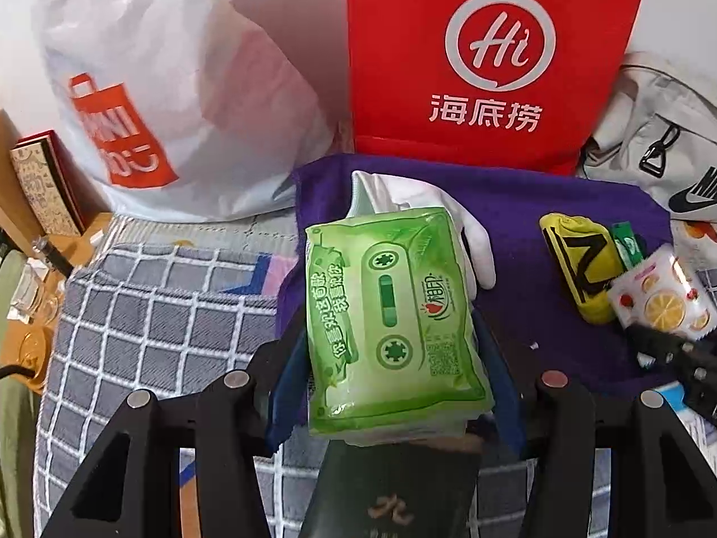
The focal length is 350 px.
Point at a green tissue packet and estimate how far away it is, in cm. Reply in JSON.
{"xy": [388, 319], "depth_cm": 9.7}
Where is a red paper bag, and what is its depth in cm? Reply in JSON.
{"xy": [492, 8], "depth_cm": 20.1}
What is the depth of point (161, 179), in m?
0.210
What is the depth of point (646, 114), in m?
0.276
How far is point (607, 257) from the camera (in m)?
0.273
